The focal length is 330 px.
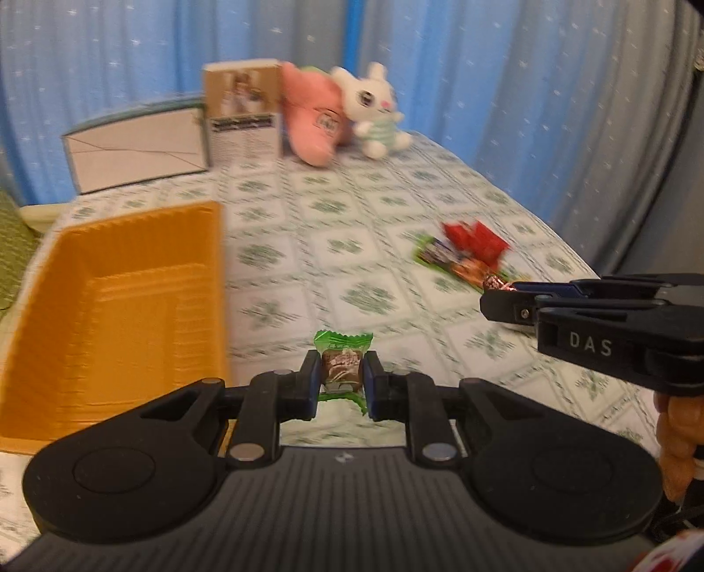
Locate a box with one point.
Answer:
(242, 114)

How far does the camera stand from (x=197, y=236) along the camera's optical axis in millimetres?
337

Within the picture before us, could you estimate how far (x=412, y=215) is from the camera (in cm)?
45.7

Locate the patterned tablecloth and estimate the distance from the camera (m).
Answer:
[352,219], 0.435 m

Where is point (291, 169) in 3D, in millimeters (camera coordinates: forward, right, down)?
(544, -89, -189)

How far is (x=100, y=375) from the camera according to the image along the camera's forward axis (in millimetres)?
233

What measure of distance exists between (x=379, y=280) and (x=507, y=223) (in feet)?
0.877

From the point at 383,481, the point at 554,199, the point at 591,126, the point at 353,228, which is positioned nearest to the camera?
the point at 383,481

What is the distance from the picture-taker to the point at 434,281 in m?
0.362

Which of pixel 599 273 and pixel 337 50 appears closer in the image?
pixel 337 50

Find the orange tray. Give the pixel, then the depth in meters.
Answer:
(115,307), 0.293 meters

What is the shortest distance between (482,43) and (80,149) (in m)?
0.960

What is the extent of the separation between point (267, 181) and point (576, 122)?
99.9 centimetres

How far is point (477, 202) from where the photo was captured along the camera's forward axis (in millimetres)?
510

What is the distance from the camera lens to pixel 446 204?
492 millimetres

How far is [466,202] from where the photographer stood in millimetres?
507

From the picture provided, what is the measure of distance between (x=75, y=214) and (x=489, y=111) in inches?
40.52

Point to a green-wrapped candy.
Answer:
(342, 368)

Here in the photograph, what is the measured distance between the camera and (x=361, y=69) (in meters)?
0.668

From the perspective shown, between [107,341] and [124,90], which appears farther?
[124,90]

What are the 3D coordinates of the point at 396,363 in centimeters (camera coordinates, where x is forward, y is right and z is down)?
(28.0, 4.7, 7.5)
